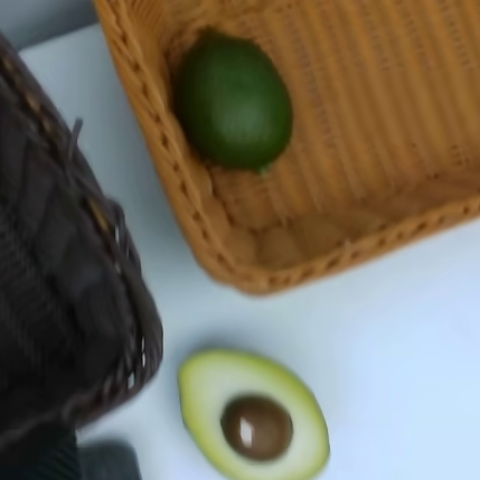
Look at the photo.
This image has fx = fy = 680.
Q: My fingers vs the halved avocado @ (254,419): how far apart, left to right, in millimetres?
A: 15 millimetres left
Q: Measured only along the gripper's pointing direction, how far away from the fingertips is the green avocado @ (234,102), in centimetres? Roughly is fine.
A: about 25 centimetres
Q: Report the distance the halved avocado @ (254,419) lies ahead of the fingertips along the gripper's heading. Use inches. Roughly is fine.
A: about 8 inches
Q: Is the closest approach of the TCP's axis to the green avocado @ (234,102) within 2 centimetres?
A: no
